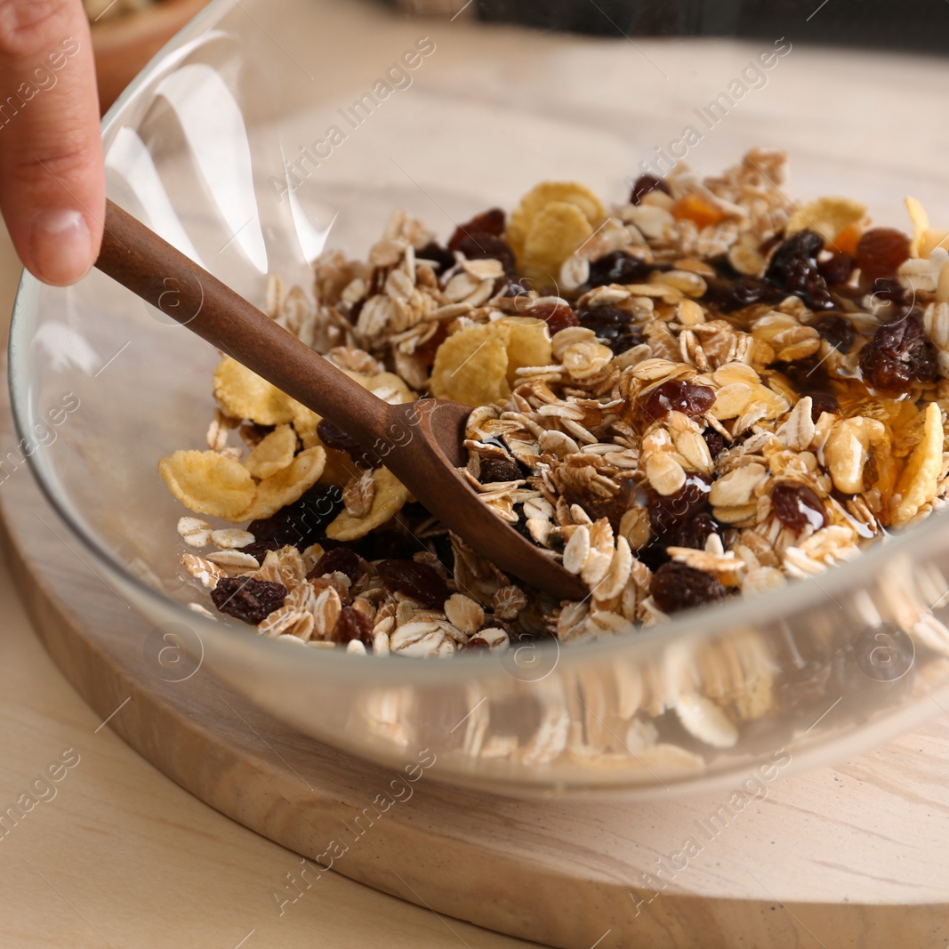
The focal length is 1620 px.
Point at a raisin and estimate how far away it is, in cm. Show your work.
Position in the image: (301, 518)
Endpoints: (244, 548), (341, 497)
Span in the image = sqrt((341 - 244)^2 + (548 - 497)^2) = 110 px
True span: about 1.9 cm
Distance from the camera = focal length * true span / span in the image = 1620 * 1.9 / 110 = 28.0 cm
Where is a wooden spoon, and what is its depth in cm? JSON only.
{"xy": [282, 362], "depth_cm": 25.9}
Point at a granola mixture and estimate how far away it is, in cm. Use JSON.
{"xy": [622, 413], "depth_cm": 26.6}
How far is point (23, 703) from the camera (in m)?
0.282
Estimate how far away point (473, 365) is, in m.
0.284
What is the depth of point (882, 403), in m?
0.268
